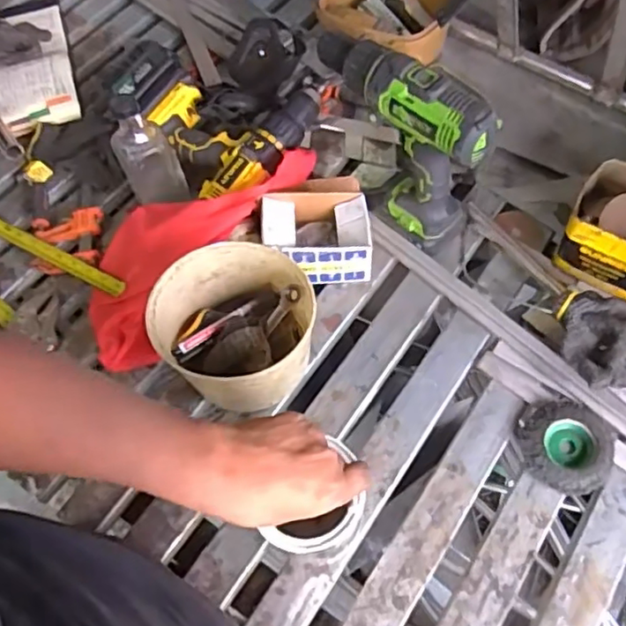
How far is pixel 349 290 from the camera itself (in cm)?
76.4

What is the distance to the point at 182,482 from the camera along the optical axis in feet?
1.519

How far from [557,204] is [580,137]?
0.146 m

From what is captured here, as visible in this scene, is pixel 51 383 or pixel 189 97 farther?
pixel 189 97

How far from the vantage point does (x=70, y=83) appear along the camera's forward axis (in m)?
0.932

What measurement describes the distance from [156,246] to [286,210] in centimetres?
15.9

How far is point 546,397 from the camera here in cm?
67.0

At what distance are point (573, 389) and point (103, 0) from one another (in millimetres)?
977

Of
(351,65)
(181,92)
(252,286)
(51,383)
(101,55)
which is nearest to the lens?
(51,383)

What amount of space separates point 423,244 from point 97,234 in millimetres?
423

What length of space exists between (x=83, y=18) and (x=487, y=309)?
815mm

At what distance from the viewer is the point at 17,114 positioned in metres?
0.910

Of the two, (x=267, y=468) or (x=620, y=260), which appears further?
(x=620, y=260)

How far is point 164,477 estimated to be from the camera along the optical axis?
0.460m

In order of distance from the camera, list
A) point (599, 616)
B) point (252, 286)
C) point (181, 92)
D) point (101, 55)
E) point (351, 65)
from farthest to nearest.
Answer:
point (101, 55) → point (181, 92) → point (252, 286) → point (351, 65) → point (599, 616)

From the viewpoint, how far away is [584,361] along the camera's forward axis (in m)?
0.642

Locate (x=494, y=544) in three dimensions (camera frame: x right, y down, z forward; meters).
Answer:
(0.183, 0.231, 0.608)

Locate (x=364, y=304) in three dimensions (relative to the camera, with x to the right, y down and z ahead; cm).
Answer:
(6.6, -1.1, 75.6)

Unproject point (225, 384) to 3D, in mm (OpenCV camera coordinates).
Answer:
(-82, 69, 599)

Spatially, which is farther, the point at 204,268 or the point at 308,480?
the point at 204,268

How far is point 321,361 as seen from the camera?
719mm

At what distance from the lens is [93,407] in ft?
1.487

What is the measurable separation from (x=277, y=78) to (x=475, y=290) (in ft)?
1.410
